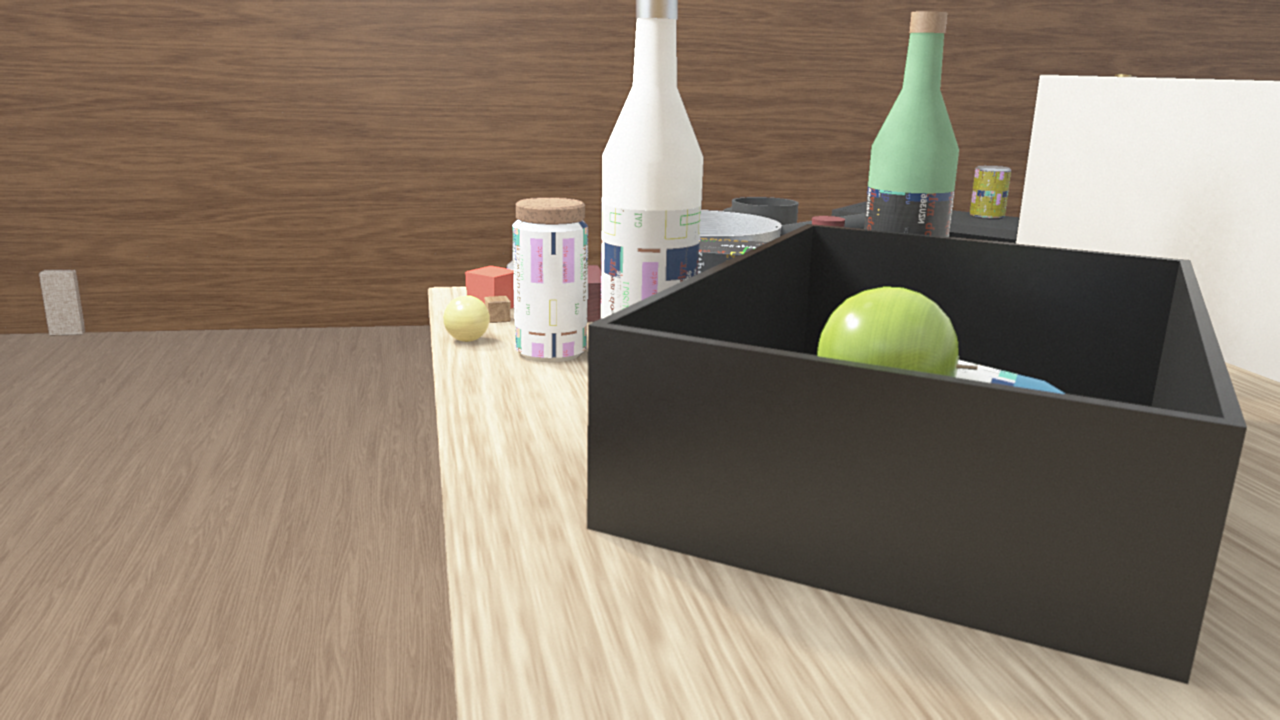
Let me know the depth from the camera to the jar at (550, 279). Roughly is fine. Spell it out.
Eighty-one centimetres
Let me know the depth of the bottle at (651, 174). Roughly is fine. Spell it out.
Sixty-nine centimetres
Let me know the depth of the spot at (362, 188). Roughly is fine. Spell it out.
Three hundred fifty-seven centimetres
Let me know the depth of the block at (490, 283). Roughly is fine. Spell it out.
Ninety-eight centimetres
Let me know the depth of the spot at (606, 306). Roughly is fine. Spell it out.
Seventy-four centimetres
